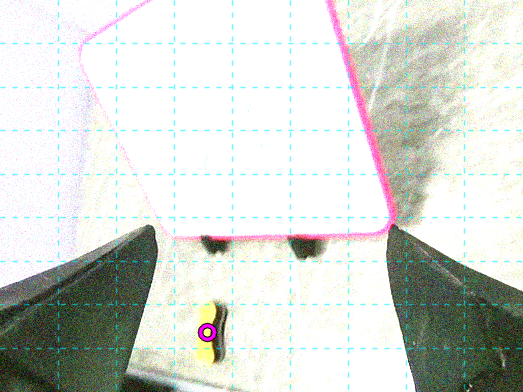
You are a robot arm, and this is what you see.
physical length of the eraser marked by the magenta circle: 7.6 centimeters.
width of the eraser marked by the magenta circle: 3.3 centimeters.
